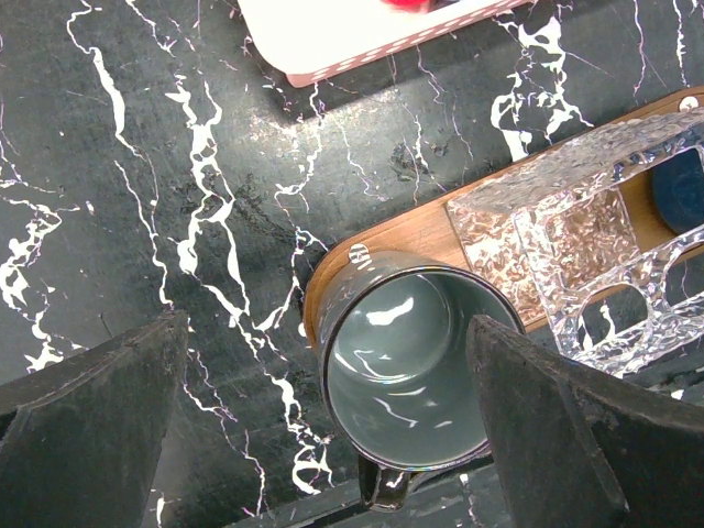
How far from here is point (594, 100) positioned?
12.21 inches

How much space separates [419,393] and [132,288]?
0.183 meters

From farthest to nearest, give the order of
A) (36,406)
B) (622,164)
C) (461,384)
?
1. (461,384)
2. (622,164)
3. (36,406)

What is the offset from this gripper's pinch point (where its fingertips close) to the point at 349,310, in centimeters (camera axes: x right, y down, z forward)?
(0.7, 0.0, 4.2)

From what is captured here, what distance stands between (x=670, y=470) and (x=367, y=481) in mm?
186

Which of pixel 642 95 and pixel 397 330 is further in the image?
pixel 642 95

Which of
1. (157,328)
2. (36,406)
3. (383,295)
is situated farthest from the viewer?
(383,295)

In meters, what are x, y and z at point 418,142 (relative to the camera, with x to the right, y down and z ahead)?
(0.041, -0.075, 0.298)

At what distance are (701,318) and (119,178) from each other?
1.034 feet

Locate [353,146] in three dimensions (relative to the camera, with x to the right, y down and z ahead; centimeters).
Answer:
(0.1, -7.2, 29.3)

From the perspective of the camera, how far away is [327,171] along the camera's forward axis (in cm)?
29.3

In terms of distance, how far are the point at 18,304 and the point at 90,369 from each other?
0.238m

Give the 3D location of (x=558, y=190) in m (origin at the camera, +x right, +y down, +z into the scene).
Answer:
(0.086, -0.031, 0.202)

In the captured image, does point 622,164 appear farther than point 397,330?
No

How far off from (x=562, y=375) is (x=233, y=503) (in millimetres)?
293

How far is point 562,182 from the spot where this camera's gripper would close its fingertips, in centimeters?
12.8

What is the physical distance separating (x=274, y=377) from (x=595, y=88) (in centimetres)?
27.8

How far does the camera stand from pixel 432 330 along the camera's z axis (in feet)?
0.918

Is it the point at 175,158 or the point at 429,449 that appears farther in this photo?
the point at 175,158

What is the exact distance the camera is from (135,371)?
110 millimetres

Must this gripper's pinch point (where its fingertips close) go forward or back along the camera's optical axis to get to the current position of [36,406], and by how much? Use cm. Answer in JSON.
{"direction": "back", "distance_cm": 7.5}

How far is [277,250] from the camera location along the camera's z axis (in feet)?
0.972

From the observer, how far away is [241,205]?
0.289 m

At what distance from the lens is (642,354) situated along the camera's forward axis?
22.5 centimetres

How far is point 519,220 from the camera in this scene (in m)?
0.201

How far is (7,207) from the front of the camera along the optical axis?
0.884 ft

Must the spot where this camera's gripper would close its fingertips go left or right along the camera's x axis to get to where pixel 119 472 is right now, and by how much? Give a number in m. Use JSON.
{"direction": "left", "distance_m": 0.043}
